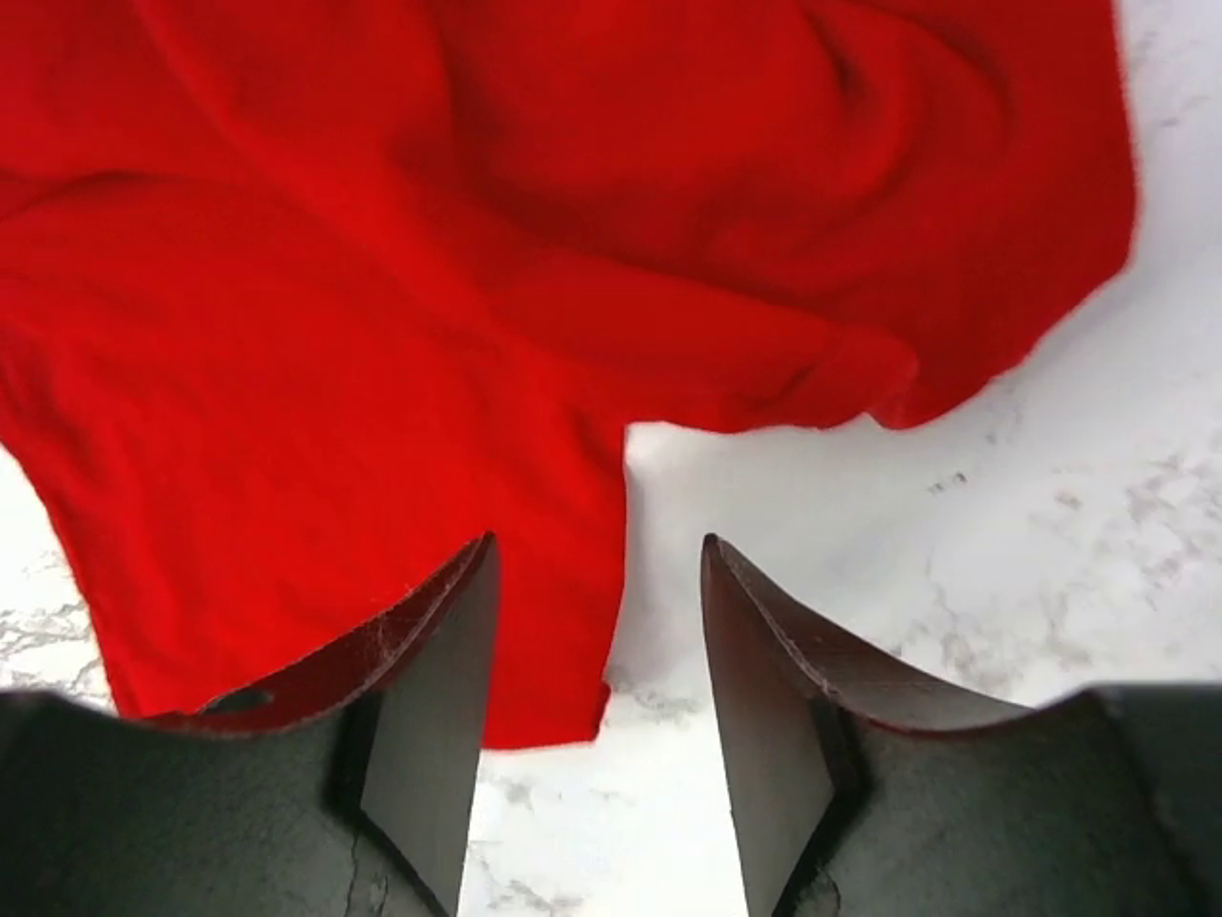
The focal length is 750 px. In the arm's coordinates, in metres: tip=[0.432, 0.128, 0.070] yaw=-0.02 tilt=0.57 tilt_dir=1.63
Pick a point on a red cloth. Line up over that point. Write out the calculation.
Red cloth: at (281, 367)
Spot straight below the gripper: (608, 487)
Error right in the picture ≈ -0.085 m
Error up in the picture ≈ 0.030 m
Picture right, in the arm's axes = (cos(yaw), sin(yaw)) = (cos(-0.02), sin(-0.02)) = (1.000, -0.020)
Picture up, in the arm's axes = (-sin(yaw), cos(yaw)) = (0.020, 1.000)
Move = error right × picture right + error up × picture up = -0.085 × (1.000, -0.020) + 0.030 × (0.020, 1.000) = (-0.084, 0.032) m
Target = tip + move = (0.432, 0.128) + (-0.084, 0.032) = (0.348, 0.160) m
Distance to move = √((-0.084)² + 0.032²) = 0.090 m
Lined up to begin with (within 0.02 m)? 0.090 ≥ 0.02, so no
